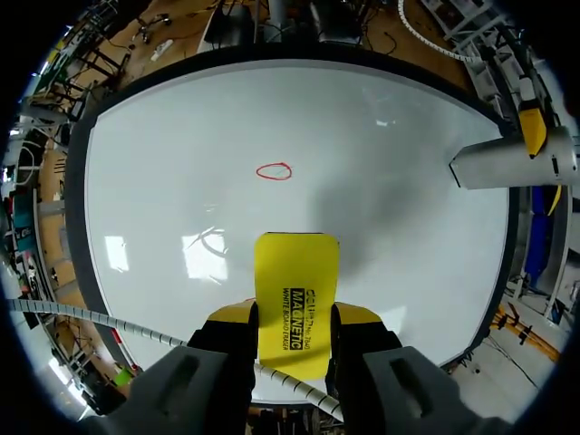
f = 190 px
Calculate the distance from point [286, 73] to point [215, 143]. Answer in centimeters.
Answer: Around 12.5 centimeters.
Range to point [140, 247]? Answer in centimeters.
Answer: Around 20.8 centimeters.
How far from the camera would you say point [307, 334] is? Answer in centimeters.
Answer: Close to 9.7 centimeters.
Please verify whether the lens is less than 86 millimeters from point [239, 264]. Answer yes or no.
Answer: no
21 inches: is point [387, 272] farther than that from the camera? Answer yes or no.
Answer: no
